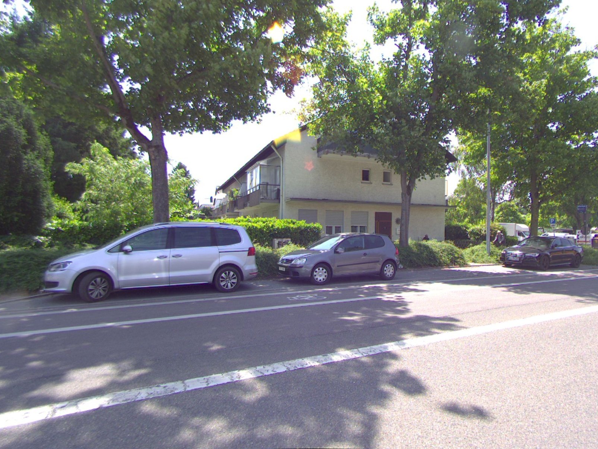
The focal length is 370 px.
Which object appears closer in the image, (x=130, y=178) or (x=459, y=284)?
(x=459, y=284)

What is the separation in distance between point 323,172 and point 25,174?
15.0 metres

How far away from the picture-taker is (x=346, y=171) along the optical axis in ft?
77.7

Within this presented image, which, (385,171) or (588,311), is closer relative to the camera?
(588,311)

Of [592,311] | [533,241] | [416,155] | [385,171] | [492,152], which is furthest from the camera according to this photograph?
[385,171]

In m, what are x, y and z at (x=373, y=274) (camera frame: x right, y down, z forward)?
(2.57, 1.65, 12.50)

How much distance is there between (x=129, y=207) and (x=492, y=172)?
21.3 metres

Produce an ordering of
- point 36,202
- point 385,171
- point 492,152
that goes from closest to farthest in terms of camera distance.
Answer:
point 36,202 → point 492,152 → point 385,171

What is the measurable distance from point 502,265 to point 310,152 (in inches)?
490

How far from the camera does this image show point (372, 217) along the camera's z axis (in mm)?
24257

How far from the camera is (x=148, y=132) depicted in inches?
464

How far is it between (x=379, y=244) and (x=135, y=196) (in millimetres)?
10528

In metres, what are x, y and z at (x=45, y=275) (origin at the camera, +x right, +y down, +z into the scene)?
(-5.20, 1.00, 7.88)

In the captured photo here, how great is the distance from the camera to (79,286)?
313 inches

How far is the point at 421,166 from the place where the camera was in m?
15.8

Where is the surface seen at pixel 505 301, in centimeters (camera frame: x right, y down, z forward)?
(426, 151, 736)

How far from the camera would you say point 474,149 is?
20875 millimetres

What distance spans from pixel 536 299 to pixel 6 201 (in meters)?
15.6

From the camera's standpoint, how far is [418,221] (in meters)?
25.6

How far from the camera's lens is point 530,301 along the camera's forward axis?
7.34 meters

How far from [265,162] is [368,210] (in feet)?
24.0

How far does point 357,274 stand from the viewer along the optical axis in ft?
41.0

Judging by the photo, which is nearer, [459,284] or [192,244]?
[192,244]
